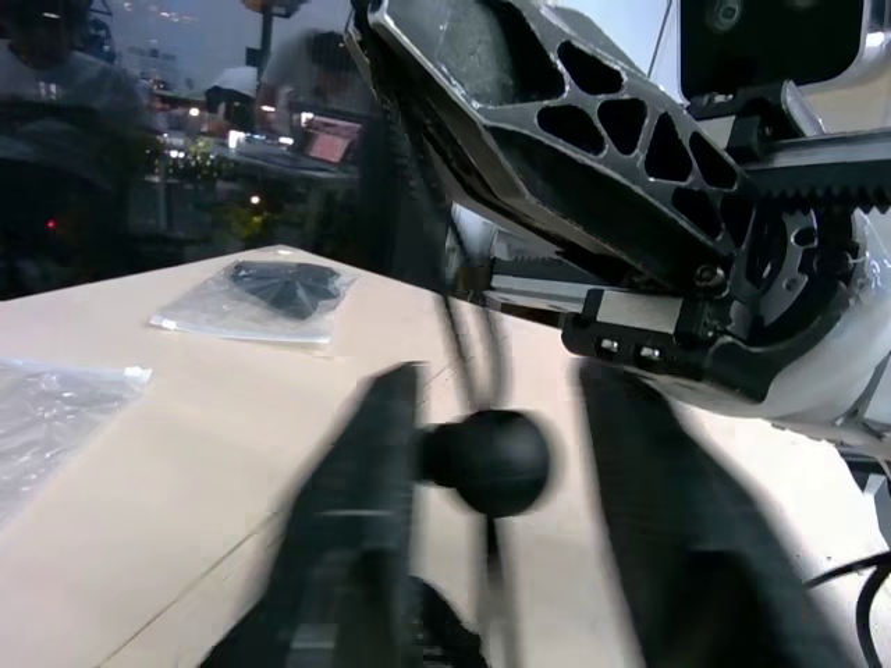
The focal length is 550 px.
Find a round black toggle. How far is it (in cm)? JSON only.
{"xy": [483, 462], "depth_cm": 9.4}
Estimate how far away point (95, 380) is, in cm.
42.2
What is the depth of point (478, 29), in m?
0.067
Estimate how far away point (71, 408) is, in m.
0.385
